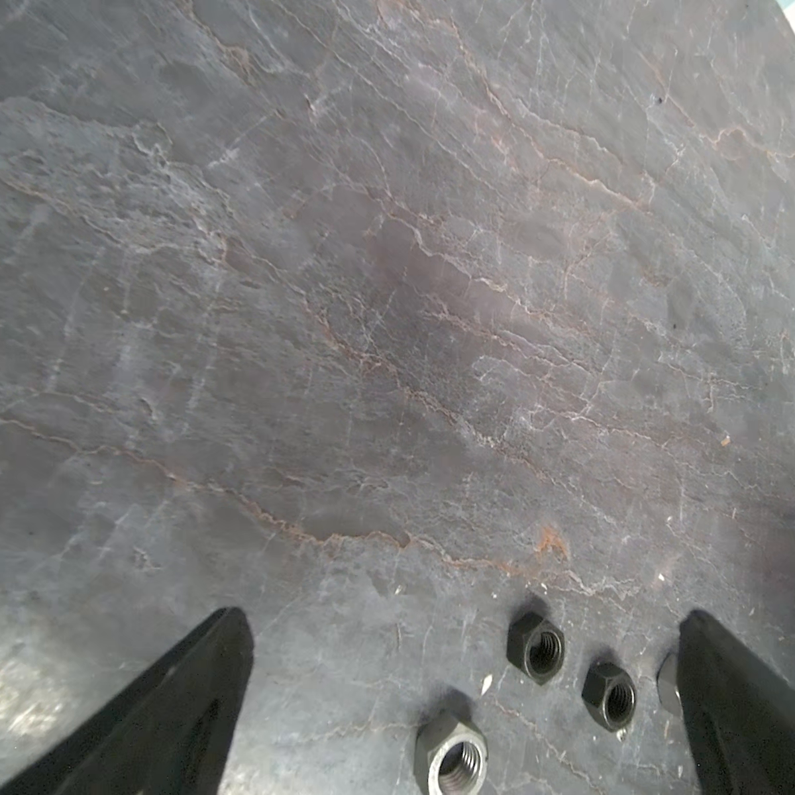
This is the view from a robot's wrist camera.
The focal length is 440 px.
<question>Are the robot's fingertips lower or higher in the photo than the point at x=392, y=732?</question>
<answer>higher</answer>
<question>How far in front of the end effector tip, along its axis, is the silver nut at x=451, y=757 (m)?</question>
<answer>around 0.028 m</answer>
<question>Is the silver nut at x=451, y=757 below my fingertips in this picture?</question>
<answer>yes</answer>
